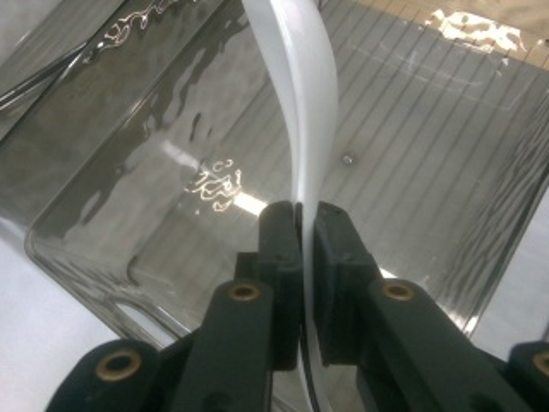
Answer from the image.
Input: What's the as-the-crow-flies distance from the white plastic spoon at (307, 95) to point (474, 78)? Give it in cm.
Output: approximately 18.1 cm
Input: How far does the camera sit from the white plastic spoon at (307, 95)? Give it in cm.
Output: approximately 9.0 cm
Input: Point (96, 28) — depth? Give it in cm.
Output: approximately 28.1 cm
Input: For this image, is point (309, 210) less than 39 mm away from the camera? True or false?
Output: false
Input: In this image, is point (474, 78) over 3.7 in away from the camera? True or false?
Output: true
